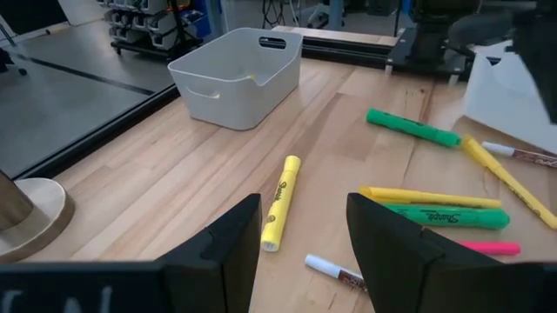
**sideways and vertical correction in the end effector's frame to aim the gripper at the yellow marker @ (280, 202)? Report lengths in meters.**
left by 0.011 m, then down by 0.081 m

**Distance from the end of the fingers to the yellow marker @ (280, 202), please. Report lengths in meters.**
0.173 m

